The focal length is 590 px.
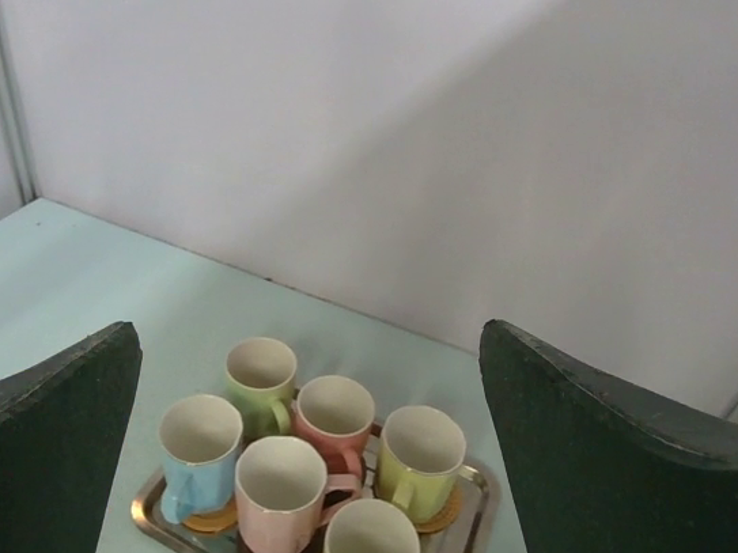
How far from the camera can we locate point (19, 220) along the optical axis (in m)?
0.979

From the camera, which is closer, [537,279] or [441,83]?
[441,83]

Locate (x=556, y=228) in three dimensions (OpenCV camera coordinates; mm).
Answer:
(230, -60, 751)

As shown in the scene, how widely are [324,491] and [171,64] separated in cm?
62.4

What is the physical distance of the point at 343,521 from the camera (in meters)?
0.521

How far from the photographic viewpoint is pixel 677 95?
0.634 m

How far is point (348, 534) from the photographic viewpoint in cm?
53.1

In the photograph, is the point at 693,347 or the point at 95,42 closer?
the point at 693,347

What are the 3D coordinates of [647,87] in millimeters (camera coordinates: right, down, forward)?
(291, -199, 639)

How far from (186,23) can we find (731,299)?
0.771 metres

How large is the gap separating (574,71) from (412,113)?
0.619ft

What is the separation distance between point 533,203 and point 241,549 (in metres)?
0.519

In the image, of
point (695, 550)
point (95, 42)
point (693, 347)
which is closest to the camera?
point (695, 550)

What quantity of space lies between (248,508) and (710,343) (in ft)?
1.955

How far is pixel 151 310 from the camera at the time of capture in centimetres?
84.8

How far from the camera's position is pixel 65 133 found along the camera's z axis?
951mm

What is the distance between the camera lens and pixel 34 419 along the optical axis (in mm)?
88

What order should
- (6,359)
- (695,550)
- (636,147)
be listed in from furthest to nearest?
1. (6,359)
2. (636,147)
3. (695,550)

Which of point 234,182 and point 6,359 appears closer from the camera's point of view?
point 6,359

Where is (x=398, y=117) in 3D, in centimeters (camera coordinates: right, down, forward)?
(3.6, -20.2, 74.3)

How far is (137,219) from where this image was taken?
99.3 centimetres

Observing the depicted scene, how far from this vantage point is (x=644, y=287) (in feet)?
2.472

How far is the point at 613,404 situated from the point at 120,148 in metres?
0.973
